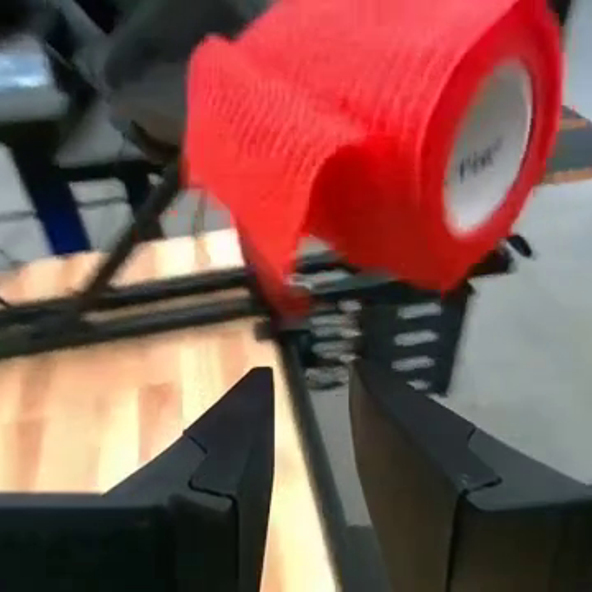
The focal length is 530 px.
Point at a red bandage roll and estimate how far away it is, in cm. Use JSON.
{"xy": [375, 104], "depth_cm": 8.5}
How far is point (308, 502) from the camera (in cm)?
42.4
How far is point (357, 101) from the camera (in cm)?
8.8
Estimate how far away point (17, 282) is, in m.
0.678
